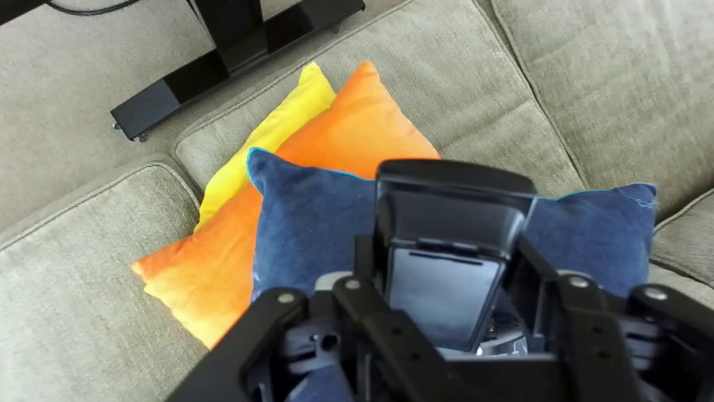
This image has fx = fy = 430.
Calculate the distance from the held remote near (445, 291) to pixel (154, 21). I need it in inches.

~43.6 inches

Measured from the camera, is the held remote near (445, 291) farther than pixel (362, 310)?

yes

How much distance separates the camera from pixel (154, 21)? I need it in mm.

Depth: 1026 millimetres.

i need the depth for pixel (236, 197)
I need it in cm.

I'd estimate 51.5 centimetres.

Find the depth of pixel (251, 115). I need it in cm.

68.8 centimetres.

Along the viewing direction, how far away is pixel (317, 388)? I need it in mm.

I'd say 359 millimetres.

